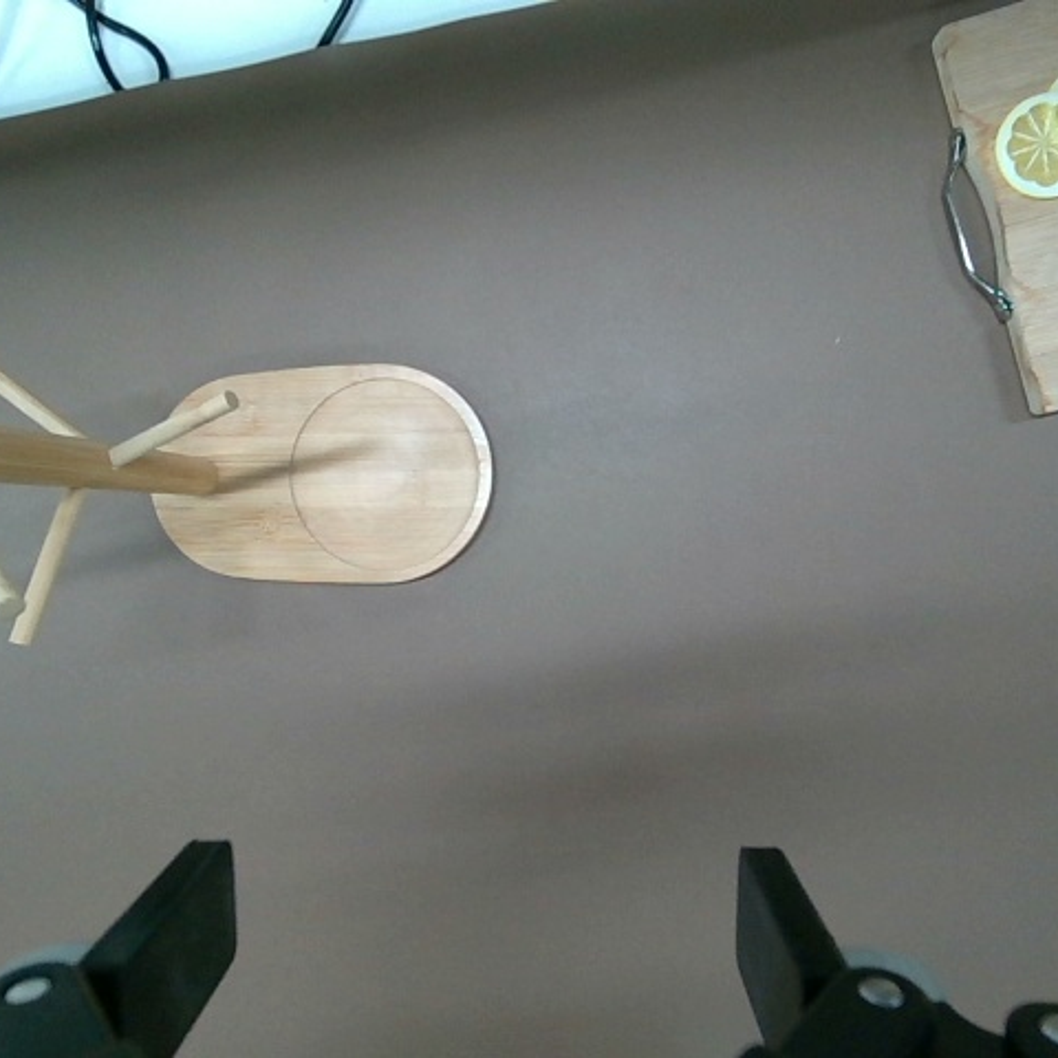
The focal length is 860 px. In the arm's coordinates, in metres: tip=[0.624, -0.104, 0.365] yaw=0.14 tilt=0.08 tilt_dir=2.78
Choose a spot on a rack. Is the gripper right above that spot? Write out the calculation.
Rack: at (331, 474)
Going straight down, the gripper lands at: (567, 606)
Gap right in the image ≈ -0.145 m
Gap up in the image ≈ 0.086 m
Image right, in the arm's axes = (cos(yaw), sin(yaw)) = (cos(0.14), sin(0.14)) = (0.990, 0.140)
Image up, in the arm's axes = (-sin(yaw), cos(yaw)) = (-0.140, 0.990)
Move = gap right × image right + gap up × image up = -0.145 × (0.990, 0.140) + 0.086 × (-0.140, 0.990) = (-0.156, 0.065) m
New position = tip + move = (0.624, -0.104) + (-0.156, 0.065) = (0.468, -0.039) m
Length of the move = √((-0.156)² + 0.065²) = 0.169 m
Lined up (within 0.02 m)? 0.169 ≥ 0.02, so no
